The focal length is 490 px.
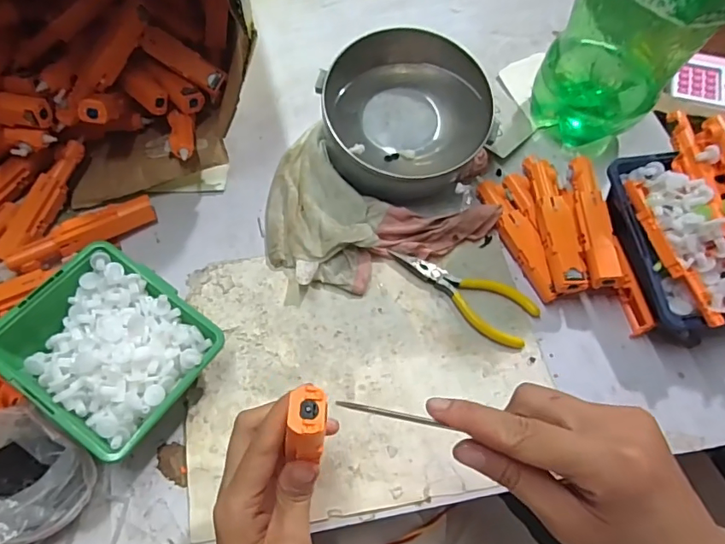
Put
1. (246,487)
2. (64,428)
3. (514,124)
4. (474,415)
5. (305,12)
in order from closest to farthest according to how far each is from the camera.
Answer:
(474,415) < (246,487) < (64,428) < (514,124) < (305,12)

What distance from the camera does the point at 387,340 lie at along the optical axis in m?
0.394

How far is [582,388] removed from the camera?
1.272ft

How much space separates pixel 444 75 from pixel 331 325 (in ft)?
0.742

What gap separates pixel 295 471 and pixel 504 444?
10.8 cm

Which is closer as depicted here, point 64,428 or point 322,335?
point 64,428

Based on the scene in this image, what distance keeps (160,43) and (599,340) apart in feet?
1.442

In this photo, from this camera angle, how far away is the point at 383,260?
0.426 metres

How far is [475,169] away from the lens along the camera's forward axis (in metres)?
0.466

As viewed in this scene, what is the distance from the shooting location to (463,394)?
1.239 ft

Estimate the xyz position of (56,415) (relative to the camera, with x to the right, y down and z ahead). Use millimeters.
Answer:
(-192, 90, 293)

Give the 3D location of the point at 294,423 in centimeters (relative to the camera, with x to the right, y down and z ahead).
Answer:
(-3.2, 6.9, 22.3)

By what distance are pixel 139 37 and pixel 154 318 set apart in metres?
0.243

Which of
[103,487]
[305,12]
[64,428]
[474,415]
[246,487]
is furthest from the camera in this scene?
[305,12]

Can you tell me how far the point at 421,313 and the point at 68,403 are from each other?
0.264 meters

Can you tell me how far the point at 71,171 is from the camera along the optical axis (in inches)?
16.31

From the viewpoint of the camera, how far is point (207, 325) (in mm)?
345

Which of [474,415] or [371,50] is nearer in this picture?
[474,415]

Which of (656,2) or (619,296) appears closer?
(656,2)

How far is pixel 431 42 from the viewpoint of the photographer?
16.89 inches

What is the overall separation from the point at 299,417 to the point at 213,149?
28.9cm

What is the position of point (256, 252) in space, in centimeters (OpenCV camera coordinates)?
(-9.3, -1.7, 42.2)

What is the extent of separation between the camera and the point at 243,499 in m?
0.249
